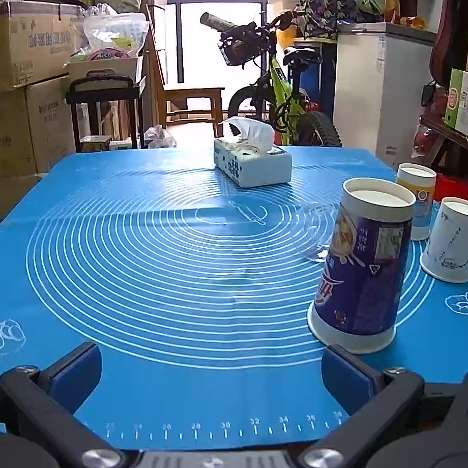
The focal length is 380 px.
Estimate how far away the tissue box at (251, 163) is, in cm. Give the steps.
Real span ≈ 6.7 cm
Endpoints: (246, 187), (255, 146)
Apparent span = √((255 - 246)² + (187 - 146)²) = 42 px
Depth = focal length × real span / apparent span = 380 × 6.7 / 42 = 60.6 cm
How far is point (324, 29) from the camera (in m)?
1.79
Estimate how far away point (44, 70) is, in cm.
87.3
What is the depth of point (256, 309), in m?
0.34
